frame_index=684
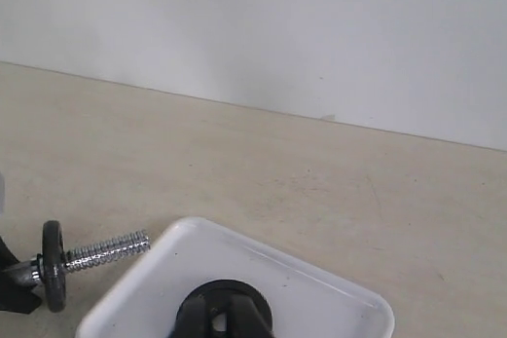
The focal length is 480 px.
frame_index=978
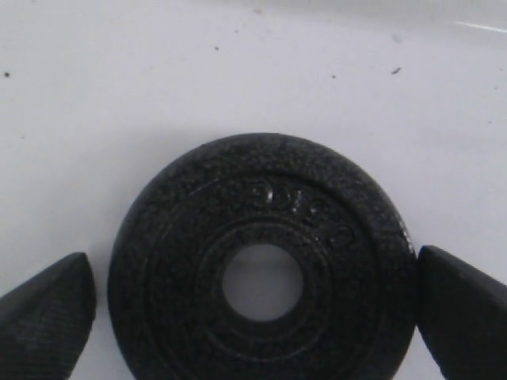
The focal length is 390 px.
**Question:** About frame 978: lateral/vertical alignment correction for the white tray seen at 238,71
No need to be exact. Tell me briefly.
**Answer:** Roughly 1 centimeter to the left and 6 centimeters up.

